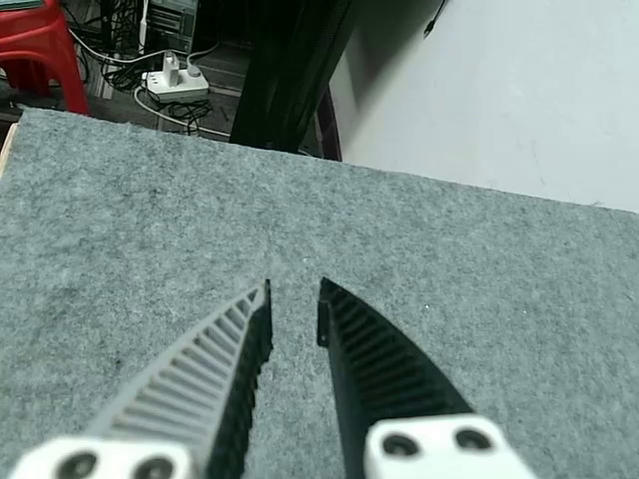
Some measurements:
pixel (x=482, y=213) camera distance (mm) = 339
pixel (x=275, y=183) observed depth (mm) = 303
pixel (x=100, y=53) depth from viewpoint (mm) = 1095
pixel (x=56, y=224) camera depth (mm) = 251
